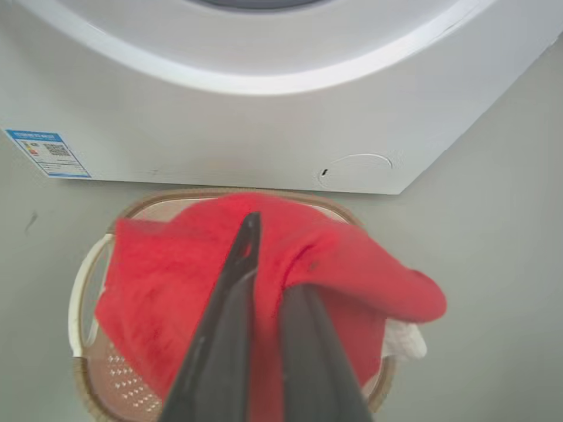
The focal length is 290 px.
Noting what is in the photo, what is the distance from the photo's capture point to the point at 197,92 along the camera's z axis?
303mm

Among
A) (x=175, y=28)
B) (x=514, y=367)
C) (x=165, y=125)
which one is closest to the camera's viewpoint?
(x=175, y=28)

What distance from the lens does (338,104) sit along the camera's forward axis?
323 millimetres

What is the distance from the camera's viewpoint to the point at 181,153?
15.66 inches

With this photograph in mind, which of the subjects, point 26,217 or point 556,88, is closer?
point 26,217

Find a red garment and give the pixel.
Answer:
[157, 281]

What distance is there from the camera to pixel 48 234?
43.5 centimetres

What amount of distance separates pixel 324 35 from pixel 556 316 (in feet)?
1.968

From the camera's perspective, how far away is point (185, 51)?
0.280 metres

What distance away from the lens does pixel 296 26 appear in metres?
0.263

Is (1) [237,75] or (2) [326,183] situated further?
(2) [326,183]

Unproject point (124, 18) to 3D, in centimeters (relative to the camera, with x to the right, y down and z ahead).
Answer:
(-14.5, -17.8, 24.9)

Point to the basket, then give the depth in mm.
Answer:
[83,281], 251 mm

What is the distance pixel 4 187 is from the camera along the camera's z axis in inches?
17.79

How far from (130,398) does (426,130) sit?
1.469 ft

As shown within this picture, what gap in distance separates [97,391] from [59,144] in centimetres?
31.4

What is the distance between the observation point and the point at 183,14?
25.0cm

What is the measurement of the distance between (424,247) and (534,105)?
630 millimetres

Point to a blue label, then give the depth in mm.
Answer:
(48, 153), 390 mm

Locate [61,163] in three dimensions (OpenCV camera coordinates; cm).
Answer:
(-33.2, -7.2, 41.3)
